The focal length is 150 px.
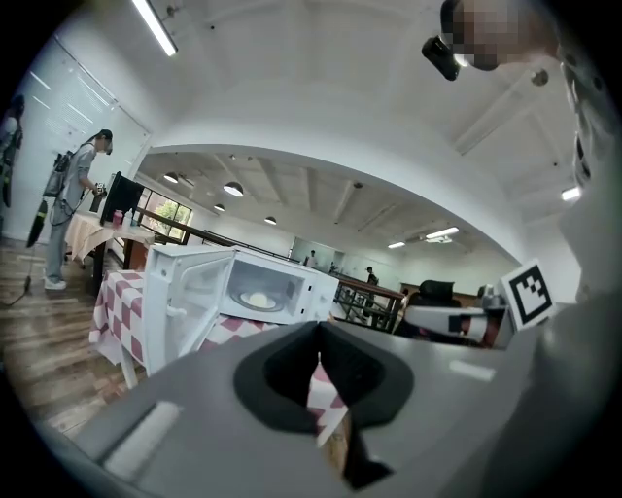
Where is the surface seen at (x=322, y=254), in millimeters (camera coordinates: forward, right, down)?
(5812, 358, 225)

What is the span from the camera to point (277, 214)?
5760 mm

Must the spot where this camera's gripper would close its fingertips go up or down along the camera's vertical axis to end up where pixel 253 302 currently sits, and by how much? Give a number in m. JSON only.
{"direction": "down", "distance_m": 0.169}

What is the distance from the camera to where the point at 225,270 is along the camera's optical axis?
0.43 metres

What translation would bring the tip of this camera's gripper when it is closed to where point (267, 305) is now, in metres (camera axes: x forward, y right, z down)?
(0.474, -0.201, 0.190)

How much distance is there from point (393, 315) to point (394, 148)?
2.02 meters

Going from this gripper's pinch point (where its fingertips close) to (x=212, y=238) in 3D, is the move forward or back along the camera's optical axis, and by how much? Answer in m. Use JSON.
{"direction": "forward", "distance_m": 1.160}

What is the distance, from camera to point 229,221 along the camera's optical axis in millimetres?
5305

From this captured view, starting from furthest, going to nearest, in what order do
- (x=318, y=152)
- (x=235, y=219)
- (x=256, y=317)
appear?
(x=235, y=219) → (x=318, y=152) → (x=256, y=317)

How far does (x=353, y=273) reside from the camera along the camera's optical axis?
5.52 metres

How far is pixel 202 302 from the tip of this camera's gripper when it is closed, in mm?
326

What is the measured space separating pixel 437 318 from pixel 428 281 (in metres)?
1.42

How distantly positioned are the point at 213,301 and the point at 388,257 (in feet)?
20.34

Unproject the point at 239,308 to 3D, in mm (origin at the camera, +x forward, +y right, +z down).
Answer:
(496, -277, 227)

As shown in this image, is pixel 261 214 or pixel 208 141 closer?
pixel 208 141

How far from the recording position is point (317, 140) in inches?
60.80

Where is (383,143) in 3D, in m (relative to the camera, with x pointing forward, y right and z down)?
(1.546, 0.905, -1.361)

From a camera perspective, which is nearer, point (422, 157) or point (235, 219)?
point (422, 157)

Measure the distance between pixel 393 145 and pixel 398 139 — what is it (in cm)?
17.0

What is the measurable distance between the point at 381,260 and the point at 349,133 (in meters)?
5.01

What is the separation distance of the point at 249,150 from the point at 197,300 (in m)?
2.02

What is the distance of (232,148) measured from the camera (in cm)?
160.5

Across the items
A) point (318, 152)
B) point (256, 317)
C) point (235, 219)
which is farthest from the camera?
point (235, 219)

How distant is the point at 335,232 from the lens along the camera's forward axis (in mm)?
5759

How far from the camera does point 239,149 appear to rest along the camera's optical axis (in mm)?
1605

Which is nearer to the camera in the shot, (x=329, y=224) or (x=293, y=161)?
(x=293, y=161)

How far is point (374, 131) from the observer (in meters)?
1.56
